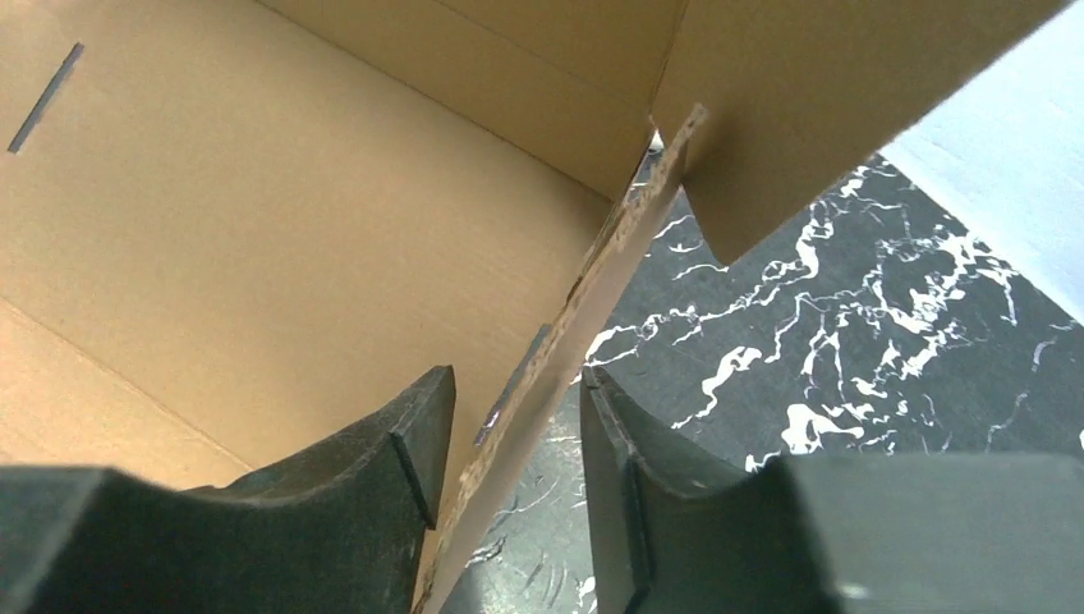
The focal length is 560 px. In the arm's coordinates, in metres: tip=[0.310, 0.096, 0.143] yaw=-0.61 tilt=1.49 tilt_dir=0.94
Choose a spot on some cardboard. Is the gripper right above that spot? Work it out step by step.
Cardboard: pixel (306, 211)
Spot straight below the gripper: (455, 510)
Error right in the picture ≈ -0.083 m
Error up in the picture ≈ 0.109 m
Picture right, in the arm's axes = (cos(yaw), sin(yaw)) = (cos(-0.61), sin(-0.61)) = (0.820, -0.573)
Picture up, in the arm's axes = (-sin(yaw), cos(yaw)) = (0.573, 0.820)
Move = error right · picture right + error up · picture up = -0.083 · (0.820, -0.573) + 0.109 · (0.573, 0.820) = (-0.006, 0.137) m
Target = tip + move = (0.310, 0.096) + (-0.006, 0.137) = (0.304, 0.233) m
Distance to move = √((-0.006)² + 0.137²) = 0.137 m
Lined up (within 0.02 m)? 0.137 ≥ 0.02, so no
